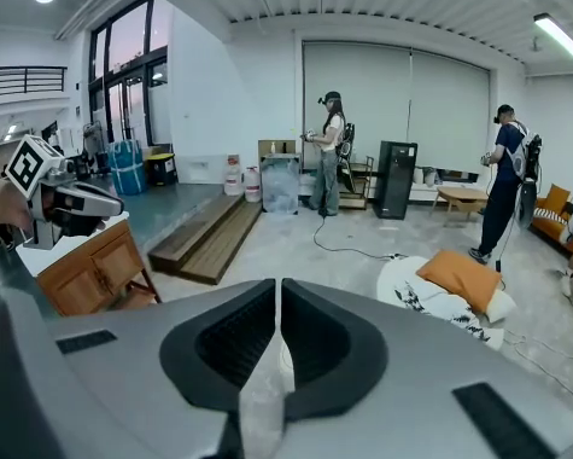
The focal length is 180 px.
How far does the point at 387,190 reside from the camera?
7.234 feet

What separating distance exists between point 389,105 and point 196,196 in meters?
3.26

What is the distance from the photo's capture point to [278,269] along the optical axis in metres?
1.65

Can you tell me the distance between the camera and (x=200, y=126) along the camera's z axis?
8.487 feet

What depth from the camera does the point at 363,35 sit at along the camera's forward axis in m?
1.62

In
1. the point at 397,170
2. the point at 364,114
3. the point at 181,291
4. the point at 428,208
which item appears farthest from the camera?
the point at 428,208

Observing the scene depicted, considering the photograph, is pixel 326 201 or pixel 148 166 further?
pixel 148 166

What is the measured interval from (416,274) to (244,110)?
295.2 cm

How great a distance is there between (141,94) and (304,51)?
360.9 cm

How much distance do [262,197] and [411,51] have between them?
3369 millimetres

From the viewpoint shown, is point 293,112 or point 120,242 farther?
point 293,112

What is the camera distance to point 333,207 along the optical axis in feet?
7.97

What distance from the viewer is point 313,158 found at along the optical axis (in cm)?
278.9

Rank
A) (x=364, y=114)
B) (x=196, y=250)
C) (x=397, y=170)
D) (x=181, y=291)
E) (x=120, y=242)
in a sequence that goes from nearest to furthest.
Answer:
(x=120, y=242), (x=181, y=291), (x=196, y=250), (x=397, y=170), (x=364, y=114)

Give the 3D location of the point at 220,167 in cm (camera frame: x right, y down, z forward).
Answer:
(-110.5, -100.5, 279.1)

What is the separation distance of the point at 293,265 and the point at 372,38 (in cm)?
325.9

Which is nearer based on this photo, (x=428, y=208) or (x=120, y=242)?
(x=120, y=242)

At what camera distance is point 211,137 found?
104.56 inches

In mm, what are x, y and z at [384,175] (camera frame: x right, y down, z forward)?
(1323, -682, 2225)

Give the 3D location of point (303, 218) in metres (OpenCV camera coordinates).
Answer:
(0.229, -0.152, 2.479)

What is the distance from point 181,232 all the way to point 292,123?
2.12m

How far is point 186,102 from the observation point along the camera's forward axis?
2.40 m

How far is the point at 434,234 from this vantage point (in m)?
2.00
